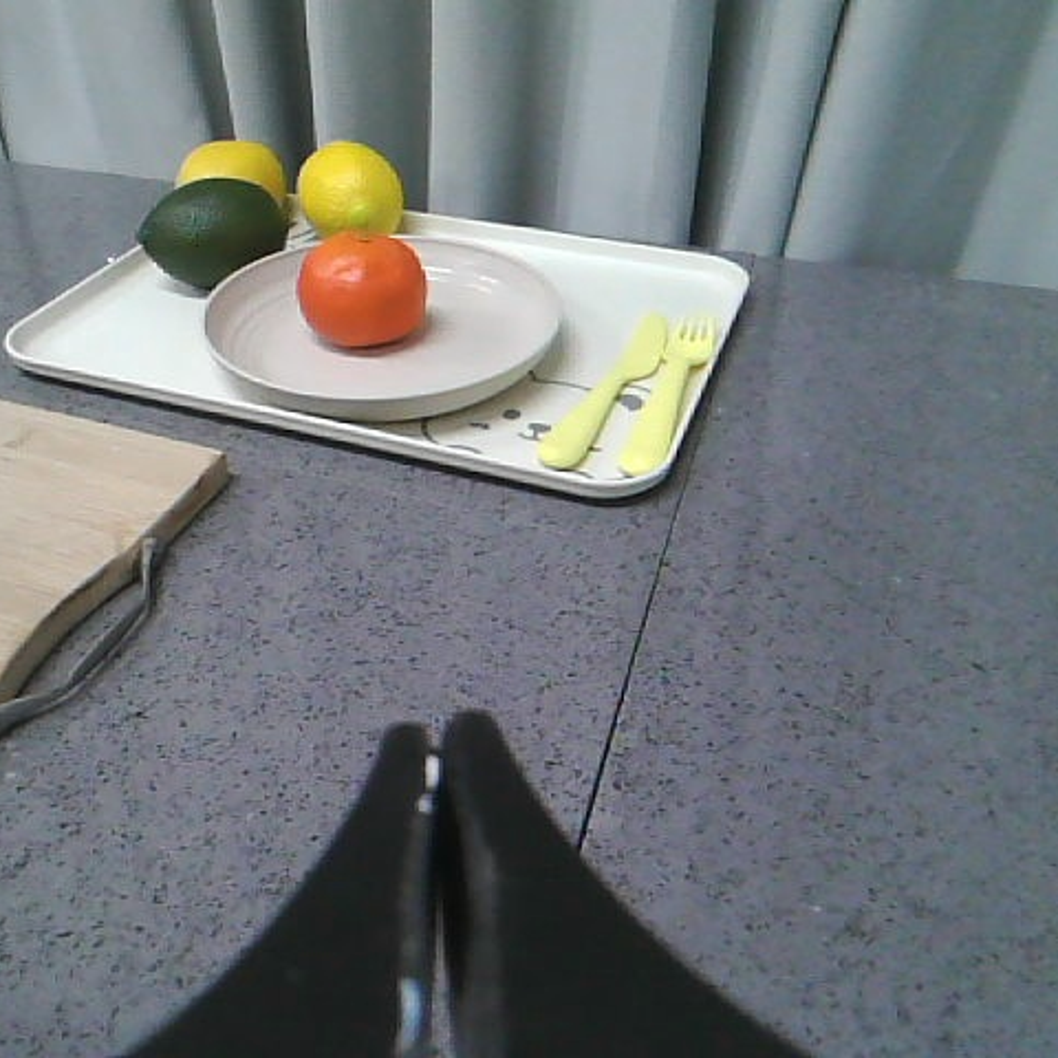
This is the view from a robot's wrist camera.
Q: To keep the part of the white tray at <122, 331> in view, which half of the photo should you cover, the right or left?
A. right
B. left
A: A. right
Q: Before grasping, the arm should get the white tray at <122, 331> into the image centre. Should the camera yaw right or left?
A. right
B. left
A: B. left
